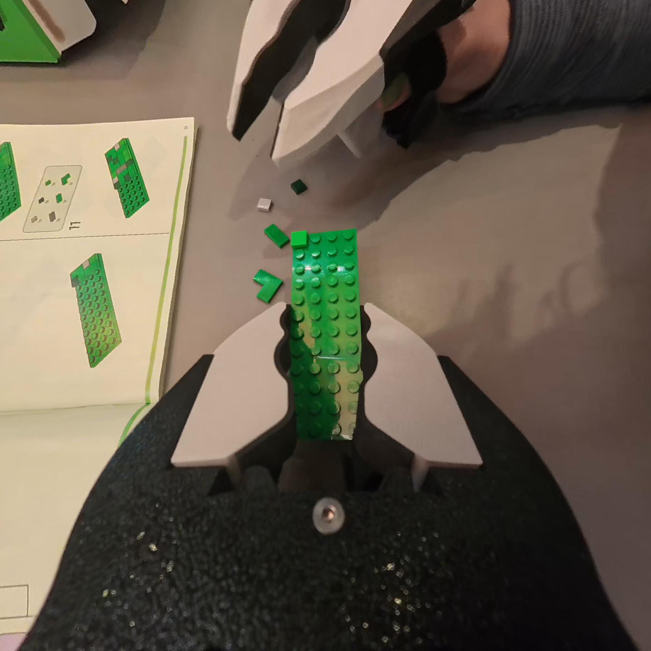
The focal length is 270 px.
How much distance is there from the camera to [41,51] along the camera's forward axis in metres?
0.21

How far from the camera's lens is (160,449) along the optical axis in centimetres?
6.4

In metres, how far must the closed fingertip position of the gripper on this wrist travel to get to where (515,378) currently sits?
0.11

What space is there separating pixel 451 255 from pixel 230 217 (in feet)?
0.47

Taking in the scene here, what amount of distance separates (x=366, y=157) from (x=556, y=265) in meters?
0.14

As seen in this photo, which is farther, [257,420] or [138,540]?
[257,420]

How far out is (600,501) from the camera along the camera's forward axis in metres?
0.13

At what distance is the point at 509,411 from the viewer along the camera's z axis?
0.458 ft

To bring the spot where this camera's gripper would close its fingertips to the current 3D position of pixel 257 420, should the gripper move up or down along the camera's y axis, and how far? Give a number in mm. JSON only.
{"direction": "down", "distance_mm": 34}

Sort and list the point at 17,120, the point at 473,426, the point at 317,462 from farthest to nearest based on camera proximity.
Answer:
the point at 17,120, the point at 317,462, the point at 473,426

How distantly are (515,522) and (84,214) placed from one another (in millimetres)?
249

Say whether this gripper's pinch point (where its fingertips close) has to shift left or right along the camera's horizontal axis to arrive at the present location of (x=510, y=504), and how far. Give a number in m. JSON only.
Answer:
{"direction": "right", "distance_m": 0.037}

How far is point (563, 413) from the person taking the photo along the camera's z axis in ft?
0.46

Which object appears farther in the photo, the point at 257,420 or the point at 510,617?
the point at 257,420

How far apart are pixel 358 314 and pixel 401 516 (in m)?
0.08

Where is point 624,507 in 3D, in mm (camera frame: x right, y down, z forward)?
(138, 84, 126)

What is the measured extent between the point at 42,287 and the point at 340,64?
192 millimetres

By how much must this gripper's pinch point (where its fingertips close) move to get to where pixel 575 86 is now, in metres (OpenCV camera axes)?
(0.174, -0.158, 0.046)

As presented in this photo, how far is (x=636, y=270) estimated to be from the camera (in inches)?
6.60

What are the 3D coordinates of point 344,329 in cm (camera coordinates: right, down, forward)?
(0.8, 0.2, 12.1)

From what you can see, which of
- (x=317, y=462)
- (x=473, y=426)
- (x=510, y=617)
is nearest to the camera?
(x=510, y=617)

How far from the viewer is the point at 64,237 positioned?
0.17 m

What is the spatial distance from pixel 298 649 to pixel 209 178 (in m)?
0.22

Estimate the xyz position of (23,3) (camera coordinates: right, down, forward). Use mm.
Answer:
(-210, -224, 190)

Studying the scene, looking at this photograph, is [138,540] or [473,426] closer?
[138,540]

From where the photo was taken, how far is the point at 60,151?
0.622 feet

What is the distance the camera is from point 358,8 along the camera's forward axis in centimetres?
10.7
